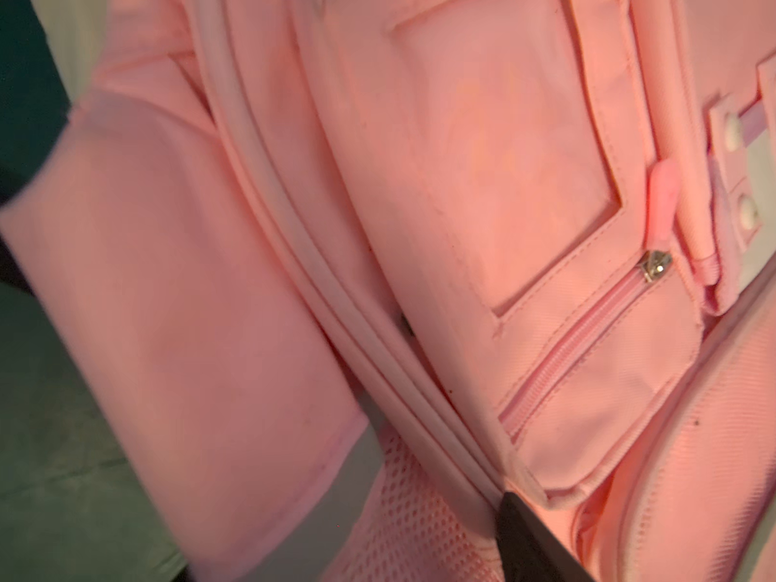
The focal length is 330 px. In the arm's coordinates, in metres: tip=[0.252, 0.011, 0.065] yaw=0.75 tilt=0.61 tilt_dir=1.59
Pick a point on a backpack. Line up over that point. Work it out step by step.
Backpack: at (475, 213)
Where the gripper would land: (382, 484)
Gap right in the image ≈ 0.027 m
Gap up in the image ≈ 0.075 m
Image right, in the arm's axes = (cos(yaw), sin(yaw)) = (cos(0.75), sin(0.75)) = (0.732, 0.682)
Image up, in the arm's axes = (-sin(yaw), cos(yaw)) = (-0.682, 0.732)
Move = gap right * image right + gap up * image up = 0.027 * (0.732, 0.682) + 0.075 * (-0.682, 0.732) = (-0.031, 0.073) m
New position = tip + move = (0.252, 0.011) + (-0.031, 0.073) = (0.221, 0.084) m
Distance to move = sqrt((-0.031)^2 + 0.073^2) = 0.079 m
Lined up before moving (within 0.02 m)? 0.079 >= 0.02, so no
